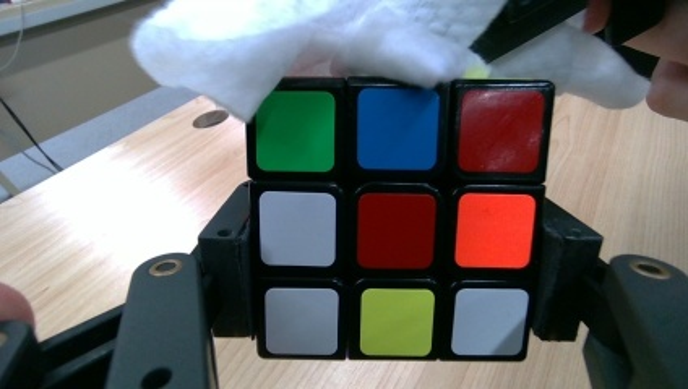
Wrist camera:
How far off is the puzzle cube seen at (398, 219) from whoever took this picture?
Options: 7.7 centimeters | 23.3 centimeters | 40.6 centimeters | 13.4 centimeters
7.7 centimeters
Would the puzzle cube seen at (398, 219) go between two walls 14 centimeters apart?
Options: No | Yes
Yes
